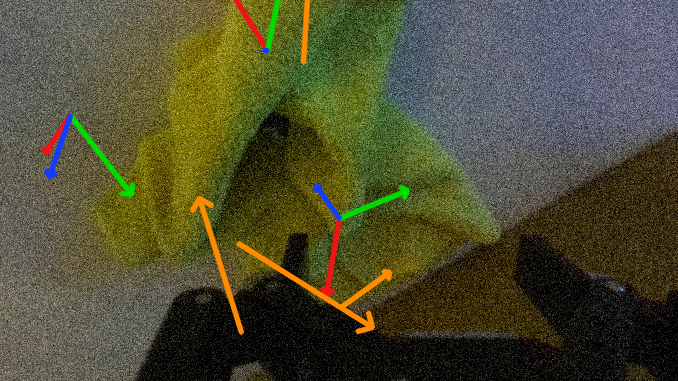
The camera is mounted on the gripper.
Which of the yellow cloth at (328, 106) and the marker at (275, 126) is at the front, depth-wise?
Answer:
the yellow cloth
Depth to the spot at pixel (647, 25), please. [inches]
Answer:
8.7 in
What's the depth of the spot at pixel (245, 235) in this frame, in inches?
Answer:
10.0 in
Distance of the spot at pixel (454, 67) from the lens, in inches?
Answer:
9.0 in
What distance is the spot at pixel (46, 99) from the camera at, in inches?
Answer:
9.0 in
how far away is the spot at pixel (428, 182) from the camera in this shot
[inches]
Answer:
9.6 in
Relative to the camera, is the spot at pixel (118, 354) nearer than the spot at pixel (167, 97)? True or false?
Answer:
false
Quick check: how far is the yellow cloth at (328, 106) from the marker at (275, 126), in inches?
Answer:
1.8 in
